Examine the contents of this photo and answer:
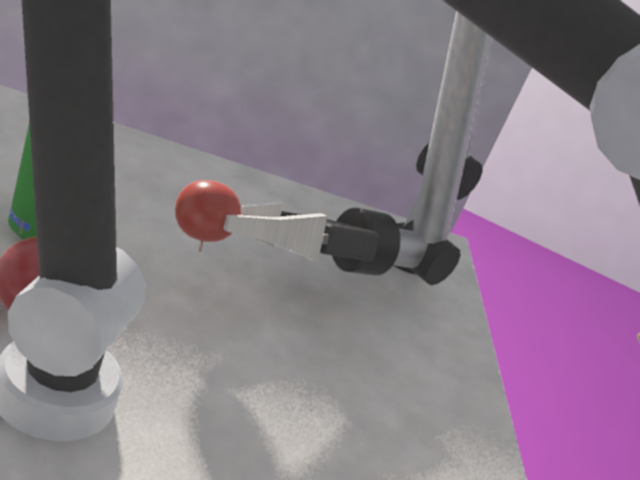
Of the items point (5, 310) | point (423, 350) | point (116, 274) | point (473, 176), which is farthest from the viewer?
point (473, 176)

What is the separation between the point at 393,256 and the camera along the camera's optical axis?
37.29 inches

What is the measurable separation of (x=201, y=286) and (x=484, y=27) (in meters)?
0.500

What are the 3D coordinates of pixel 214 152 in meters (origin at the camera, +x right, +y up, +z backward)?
(-0.149, 0.123, -1.295)

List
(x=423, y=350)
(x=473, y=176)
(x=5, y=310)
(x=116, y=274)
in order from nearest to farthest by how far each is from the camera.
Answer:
1. (x=116, y=274)
2. (x=5, y=310)
3. (x=423, y=350)
4. (x=473, y=176)

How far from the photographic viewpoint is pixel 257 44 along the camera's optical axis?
1217 millimetres

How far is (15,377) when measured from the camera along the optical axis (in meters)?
0.676

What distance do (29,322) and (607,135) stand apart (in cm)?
40.5

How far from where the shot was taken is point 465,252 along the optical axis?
3.922 ft

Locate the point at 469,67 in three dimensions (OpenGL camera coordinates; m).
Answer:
(0.149, 0.171, -0.913)

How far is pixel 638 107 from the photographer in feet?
1.527

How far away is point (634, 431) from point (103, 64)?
91.04 inches

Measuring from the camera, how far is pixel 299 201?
1.154 m

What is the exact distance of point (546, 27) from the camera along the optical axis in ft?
1.556

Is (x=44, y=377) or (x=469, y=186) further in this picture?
(x=469, y=186)

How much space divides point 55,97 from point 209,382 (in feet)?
1.043

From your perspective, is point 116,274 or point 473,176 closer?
point 116,274

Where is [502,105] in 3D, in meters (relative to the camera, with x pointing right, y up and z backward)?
(0.249, 0.183, -1.253)

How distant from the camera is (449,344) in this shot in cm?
99.1

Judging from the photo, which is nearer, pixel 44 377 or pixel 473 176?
pixel 44 377

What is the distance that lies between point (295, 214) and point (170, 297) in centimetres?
14.9

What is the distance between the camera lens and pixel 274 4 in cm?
119.1

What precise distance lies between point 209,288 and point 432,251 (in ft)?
0.801
